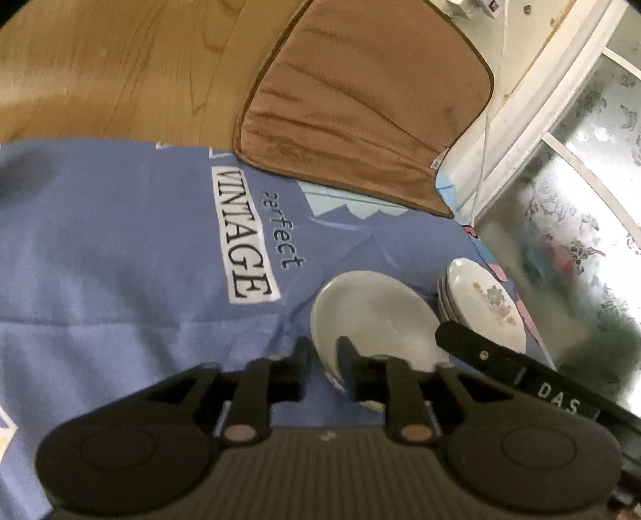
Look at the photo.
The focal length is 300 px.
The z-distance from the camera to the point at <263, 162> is 0.315 m.
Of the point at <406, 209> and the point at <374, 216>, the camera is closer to the point at <374, 216>.
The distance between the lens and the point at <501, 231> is 0.556 m.
